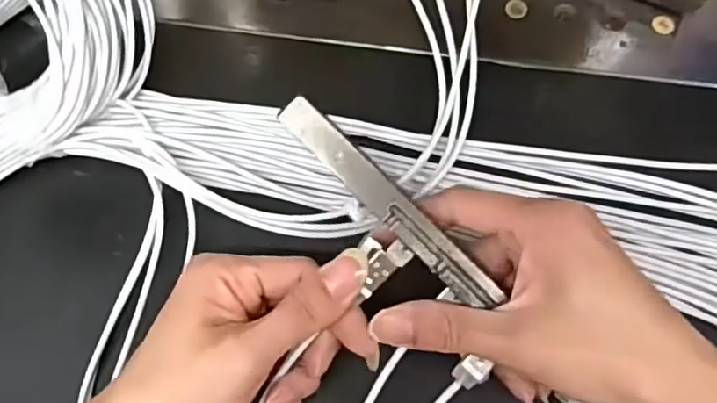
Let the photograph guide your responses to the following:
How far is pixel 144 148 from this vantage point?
1.169 feet

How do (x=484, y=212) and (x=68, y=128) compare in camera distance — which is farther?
(x=68, y=128)

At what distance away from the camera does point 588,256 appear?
0.875 ft

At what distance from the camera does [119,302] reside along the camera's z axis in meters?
0.34

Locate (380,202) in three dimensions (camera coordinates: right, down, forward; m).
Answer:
(0.009, 0.000, 0.291)

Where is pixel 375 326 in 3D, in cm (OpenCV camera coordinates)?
(0.7, 5.5, 28.6)

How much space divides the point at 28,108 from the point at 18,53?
90 mm

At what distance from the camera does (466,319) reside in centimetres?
27.9

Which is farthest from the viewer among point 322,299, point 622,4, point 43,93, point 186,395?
point 622,4

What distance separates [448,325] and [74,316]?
211 mm

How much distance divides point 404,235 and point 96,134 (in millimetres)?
194

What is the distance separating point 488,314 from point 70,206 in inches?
9.54

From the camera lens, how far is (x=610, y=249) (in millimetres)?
271

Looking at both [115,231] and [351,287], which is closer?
[351,287]

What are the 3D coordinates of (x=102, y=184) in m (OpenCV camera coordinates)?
(-0.148, -0.010, 0.363)

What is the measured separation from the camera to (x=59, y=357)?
0.35 metres

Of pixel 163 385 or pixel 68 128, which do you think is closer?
pixel 163 385

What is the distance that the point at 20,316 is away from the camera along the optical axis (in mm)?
354

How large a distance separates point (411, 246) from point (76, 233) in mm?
198

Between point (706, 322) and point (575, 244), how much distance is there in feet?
0.46

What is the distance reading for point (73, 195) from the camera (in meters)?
0.36

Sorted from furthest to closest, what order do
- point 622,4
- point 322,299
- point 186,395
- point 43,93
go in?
1. point 622,4
2. point 43,93
3. point 322,299
4. point 186,395

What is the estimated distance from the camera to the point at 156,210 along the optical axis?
34.8cm
